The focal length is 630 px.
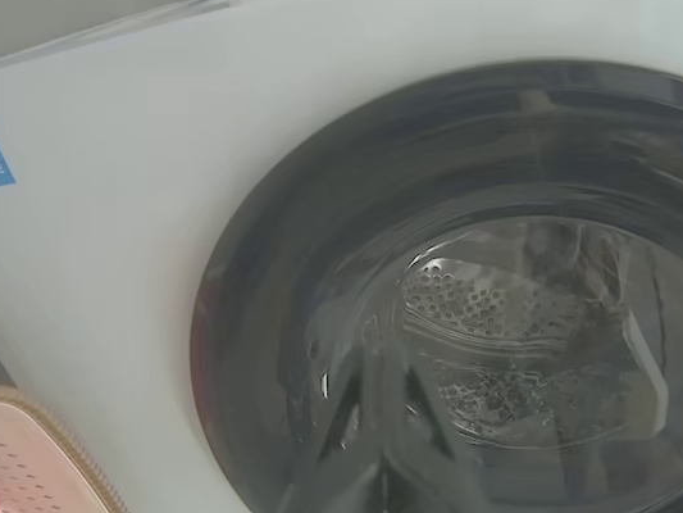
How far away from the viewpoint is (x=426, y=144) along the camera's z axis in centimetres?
37.2

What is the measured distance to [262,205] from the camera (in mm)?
409

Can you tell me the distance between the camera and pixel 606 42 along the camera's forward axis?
350 millimetres

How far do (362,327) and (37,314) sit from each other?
0.923 feet

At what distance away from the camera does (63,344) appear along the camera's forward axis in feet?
1.824

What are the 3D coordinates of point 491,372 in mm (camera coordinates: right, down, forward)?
(121, 94, 494)

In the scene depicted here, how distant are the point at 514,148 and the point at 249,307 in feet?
0.669

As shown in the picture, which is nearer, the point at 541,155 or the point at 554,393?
the point at 541,155

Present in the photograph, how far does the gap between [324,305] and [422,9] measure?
19.7 centimetres

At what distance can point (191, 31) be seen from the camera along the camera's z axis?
0.405m

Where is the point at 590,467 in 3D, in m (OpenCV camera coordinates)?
(0.205, 0.174, 0.490)

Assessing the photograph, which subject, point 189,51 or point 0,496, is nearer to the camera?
point 189,51

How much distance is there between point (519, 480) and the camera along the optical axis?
514 mm

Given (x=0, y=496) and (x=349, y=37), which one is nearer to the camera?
(x=349, y=37)

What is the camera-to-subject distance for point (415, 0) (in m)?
0.366

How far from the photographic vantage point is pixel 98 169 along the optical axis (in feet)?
1.526

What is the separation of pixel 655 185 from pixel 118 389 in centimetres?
46.0

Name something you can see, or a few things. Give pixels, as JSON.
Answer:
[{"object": "dark glass door", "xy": [599, 210]}]
